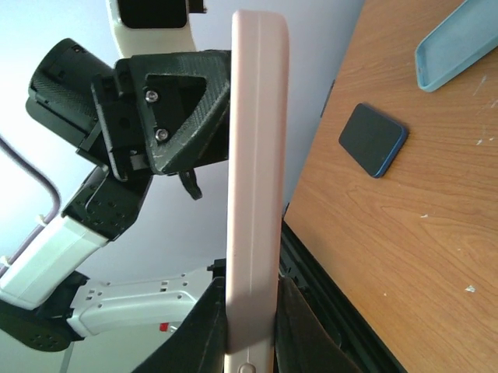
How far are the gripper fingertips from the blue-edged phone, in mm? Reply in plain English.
The Euclidean distance from the gripper fingertips to the blue-edged phone is 365 millimetres.
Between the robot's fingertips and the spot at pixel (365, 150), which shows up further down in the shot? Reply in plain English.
The robot's fingertips are further down in the shot.
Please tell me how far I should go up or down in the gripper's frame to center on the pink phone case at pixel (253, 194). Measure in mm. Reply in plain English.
The vertical component of the pink phone case at pixel (253, 194)'s offset from the gripper axis, in the wrist image, is 43 millimetres up.
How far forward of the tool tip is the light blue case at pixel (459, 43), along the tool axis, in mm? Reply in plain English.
To be level with the light blue case at pixel (459, 43), the gripper must still advance 286 millimetres.
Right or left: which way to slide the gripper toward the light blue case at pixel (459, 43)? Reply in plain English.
The side of the gripper that the light blue case at pixel (459, 43) is on is the right.
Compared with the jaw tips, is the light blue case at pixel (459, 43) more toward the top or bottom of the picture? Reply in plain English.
The light blue case at pixel (459, 43) is nearer the top of the picture than the jaw tips.
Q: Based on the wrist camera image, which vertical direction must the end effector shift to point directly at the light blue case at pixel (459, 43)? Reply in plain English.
The gripper, to aim squarely at the light blue case at pixel (459, 43), must move in the image up.
